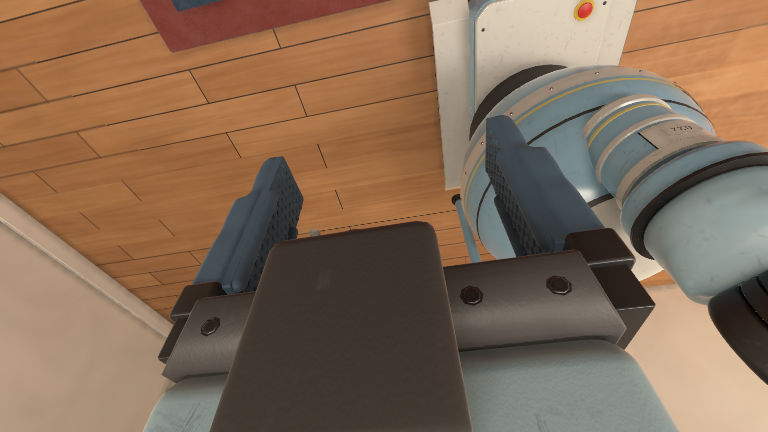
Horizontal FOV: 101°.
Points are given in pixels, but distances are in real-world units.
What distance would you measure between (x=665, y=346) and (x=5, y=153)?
3.261 m

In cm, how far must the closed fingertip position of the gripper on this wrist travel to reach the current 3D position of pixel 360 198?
132.9

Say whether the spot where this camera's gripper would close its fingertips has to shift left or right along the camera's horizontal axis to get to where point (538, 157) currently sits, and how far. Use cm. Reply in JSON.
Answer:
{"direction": "right", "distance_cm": 5.3}

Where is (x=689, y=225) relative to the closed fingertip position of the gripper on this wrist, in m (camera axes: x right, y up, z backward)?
(0.358, -0.038, -0.218)

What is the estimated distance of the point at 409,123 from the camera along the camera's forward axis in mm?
1227

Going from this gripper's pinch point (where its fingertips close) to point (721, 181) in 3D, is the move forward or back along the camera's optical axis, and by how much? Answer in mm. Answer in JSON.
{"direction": "forward", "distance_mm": 207}

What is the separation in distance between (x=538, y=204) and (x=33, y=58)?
5.335 ft

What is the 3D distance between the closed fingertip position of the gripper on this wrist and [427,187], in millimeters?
1303

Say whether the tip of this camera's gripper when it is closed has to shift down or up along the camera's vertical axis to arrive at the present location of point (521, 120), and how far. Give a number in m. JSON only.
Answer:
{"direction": "up", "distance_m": 0.168}

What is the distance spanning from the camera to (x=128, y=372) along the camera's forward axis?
1901 mm

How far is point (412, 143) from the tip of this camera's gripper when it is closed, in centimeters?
116.7

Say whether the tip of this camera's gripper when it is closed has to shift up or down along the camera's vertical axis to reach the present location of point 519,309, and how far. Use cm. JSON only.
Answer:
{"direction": "down", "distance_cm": 4.5}

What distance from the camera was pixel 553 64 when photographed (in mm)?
888

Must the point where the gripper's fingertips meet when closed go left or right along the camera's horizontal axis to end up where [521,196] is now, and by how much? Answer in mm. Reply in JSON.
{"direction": "right", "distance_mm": 43}

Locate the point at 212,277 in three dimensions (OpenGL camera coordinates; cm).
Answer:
(-5.4, -1.9, -10.0)

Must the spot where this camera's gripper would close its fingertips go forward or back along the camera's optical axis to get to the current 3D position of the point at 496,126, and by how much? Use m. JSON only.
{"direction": "back", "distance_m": 0.022}

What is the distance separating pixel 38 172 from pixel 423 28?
169.1 cm

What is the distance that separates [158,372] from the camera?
2098 mm

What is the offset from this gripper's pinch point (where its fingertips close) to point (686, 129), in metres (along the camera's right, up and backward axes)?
(0.420, 0.094, -0.286)

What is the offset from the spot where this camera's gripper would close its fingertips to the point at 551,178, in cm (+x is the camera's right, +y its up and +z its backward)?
(5.3, -1.4, 5.3)
